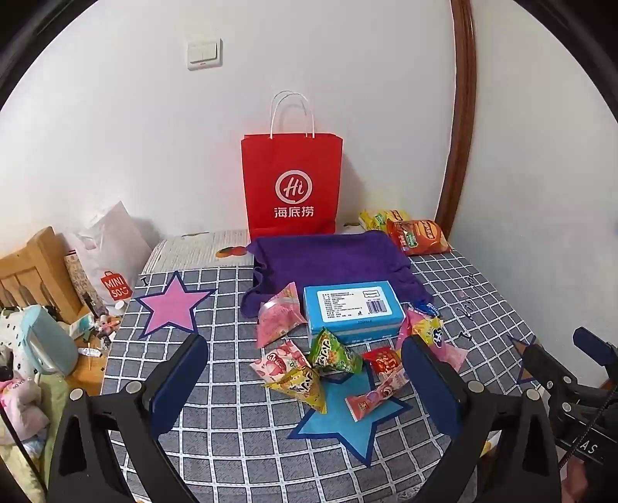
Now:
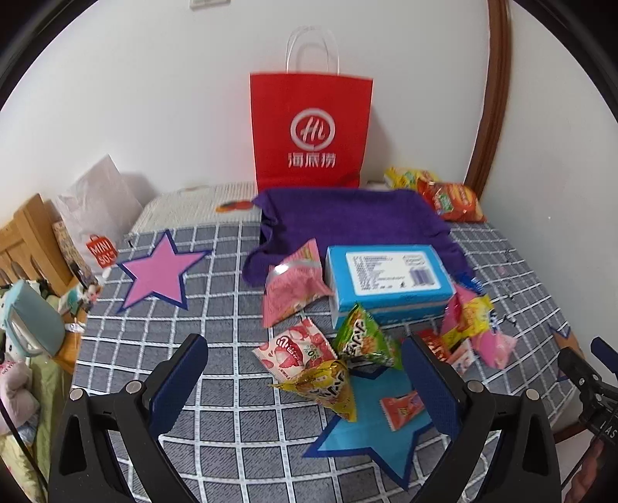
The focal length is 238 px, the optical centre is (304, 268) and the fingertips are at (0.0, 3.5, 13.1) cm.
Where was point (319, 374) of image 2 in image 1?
[294, 374]
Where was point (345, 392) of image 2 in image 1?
[315, 388]
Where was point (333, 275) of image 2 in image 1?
[307, 308]
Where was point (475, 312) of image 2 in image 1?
[420, 331]
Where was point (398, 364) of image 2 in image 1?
[357, 371]
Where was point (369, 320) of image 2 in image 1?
[333, 339]
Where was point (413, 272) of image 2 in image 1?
[369, 303]
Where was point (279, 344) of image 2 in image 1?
[268, 359]
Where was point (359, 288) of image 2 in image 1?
[326, 317]
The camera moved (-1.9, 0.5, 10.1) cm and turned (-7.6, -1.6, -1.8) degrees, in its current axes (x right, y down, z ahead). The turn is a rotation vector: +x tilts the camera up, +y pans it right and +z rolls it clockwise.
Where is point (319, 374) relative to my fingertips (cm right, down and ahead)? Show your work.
Match in image 1: (294, 374)
Lens distortion: too large to triangulate
Depth by eye ~ 17.8 cm
Right of the camera ~ 1.2 cm
Down from the camera ~ 8.5 cm
Offset = (right, down, depth) - fingertips = (1.2, 8.5, 17.8) - (0.0, 3.5, 13.1) = (1.2, 5.0, 4.7) cm
Would the fingertips close on that exact spot? no
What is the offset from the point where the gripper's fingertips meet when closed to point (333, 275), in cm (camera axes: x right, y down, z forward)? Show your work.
Match in image 1: (307, 308)
Lens distortion: small
Without the rotation = (307, 308) rotated by (7.6, 1.6, 1.8) degrees = (313, 276)
Parallax in x = 313 - 333 = -20 px
Pixels from centre = 313 - 304 = 9 px
Depth = (focal length * move right - pixels from centre * move ahead) / parallax = (238 * (-1.9) - 9 * 10.1) / (-20) = (-452.2 - 90.9) / (-20) = -543.1 / (-20) = 27.2 cm
Right of the camera = (x - centre x) * depth / focal length = (333 - 304) * 27.2 / 238 = 3.3 cm
Down from the camera = (y - centre y) * depth / focal length = (275 - 268) * 27.2 / 238 = 0.8 cm
Offset = (right, down, depth) - fingertips = (3.3, 0.8, 27.2) - (0.0, 3.5, 13.1) = (3.3, -2.7, 14.1) cm
Would the fingertips close on that exact spot? no
